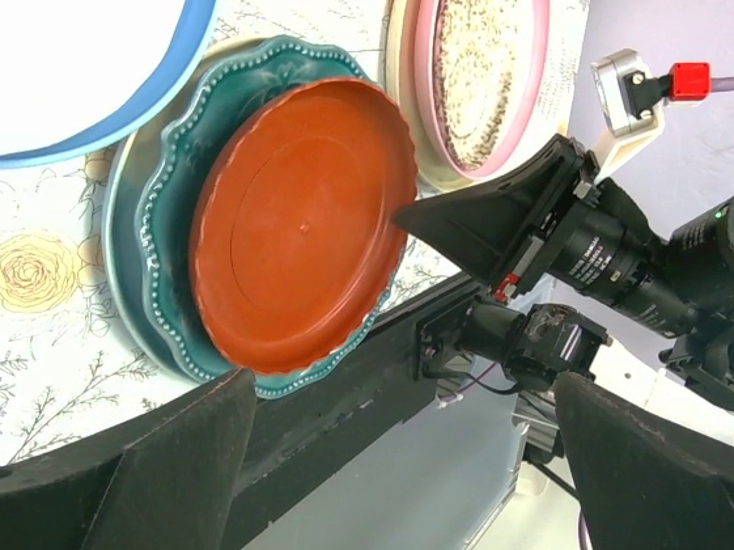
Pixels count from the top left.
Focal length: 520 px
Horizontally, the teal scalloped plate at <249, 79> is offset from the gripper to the left.
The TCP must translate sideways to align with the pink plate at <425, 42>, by 1.1 cm right.
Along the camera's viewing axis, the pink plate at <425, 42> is 34.4 cm out.
